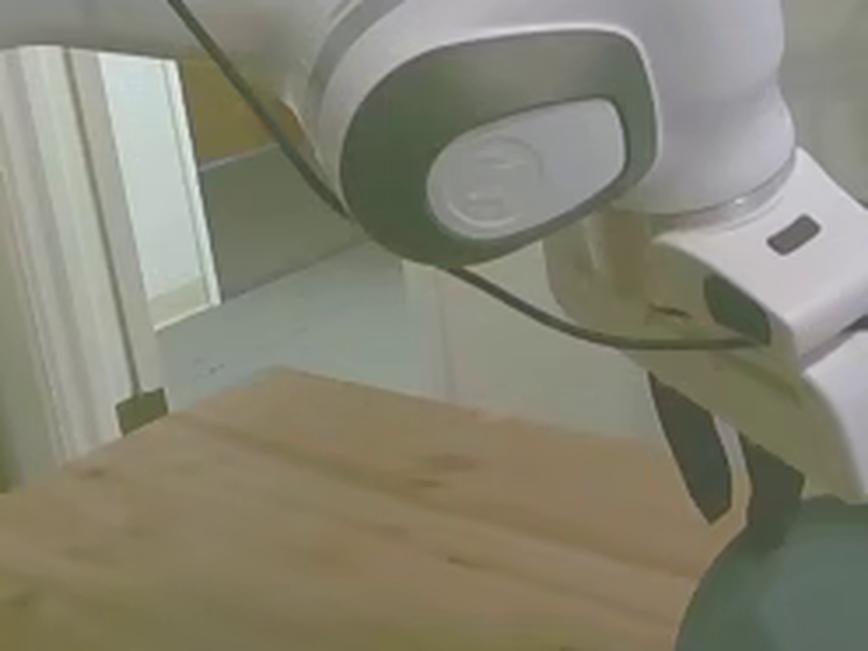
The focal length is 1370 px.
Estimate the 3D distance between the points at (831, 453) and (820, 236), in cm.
8.6
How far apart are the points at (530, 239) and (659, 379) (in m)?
0.19
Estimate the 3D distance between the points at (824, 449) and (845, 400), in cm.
3.9
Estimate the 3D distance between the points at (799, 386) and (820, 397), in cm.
2.6
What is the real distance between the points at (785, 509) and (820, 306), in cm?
16.0
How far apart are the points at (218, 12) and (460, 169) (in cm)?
13.8
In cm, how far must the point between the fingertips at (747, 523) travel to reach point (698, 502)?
2.5
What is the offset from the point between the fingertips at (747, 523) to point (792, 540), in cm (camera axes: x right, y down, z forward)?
1.6, 0.3, -2.3
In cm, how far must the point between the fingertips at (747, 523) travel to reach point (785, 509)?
5.0
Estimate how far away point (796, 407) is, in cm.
53.0
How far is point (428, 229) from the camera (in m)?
0.46
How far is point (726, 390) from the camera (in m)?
0.57
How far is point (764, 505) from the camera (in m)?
0.61
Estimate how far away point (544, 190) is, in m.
0.46
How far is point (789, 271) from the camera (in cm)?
49.4
